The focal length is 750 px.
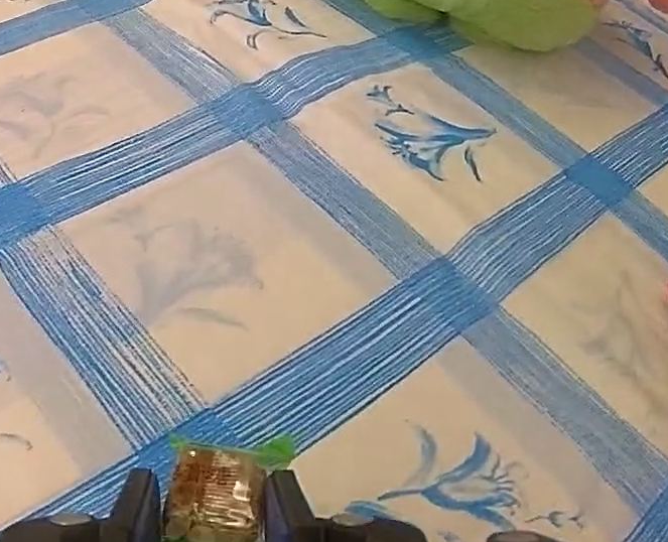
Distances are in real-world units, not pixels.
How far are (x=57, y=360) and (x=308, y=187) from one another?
0.12 meters

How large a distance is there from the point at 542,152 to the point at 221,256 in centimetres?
16.1

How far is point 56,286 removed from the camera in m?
0.24

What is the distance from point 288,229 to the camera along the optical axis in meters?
0.27

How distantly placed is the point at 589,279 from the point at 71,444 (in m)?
0.20

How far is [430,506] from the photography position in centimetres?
21.1

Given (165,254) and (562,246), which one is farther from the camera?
(562,246)

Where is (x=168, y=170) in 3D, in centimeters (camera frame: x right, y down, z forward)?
(-6.3, -3.9, 28.3)

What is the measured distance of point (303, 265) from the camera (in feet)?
0.86

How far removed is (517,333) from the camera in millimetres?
258

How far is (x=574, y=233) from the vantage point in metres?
0.30

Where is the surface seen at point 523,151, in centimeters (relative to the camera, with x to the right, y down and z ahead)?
(8.6, -5.4, 32.9)

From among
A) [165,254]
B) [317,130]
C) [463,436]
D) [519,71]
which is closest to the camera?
[463,436]

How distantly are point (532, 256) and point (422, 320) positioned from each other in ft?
0.19

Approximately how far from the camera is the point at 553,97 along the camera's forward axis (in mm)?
367

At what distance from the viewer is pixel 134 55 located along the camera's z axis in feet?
1.08

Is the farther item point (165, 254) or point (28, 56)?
point (28, 56)

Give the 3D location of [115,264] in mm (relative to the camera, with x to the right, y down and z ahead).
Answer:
(-74, -3, 249)

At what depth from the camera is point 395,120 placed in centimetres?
32.3

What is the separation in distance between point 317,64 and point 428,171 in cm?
7.9

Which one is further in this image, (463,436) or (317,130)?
(317,130)

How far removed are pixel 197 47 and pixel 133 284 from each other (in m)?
0.15

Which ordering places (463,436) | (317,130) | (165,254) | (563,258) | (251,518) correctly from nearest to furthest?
(251,518) < (463,436) < (165,254) < (563,258) < (317,130)
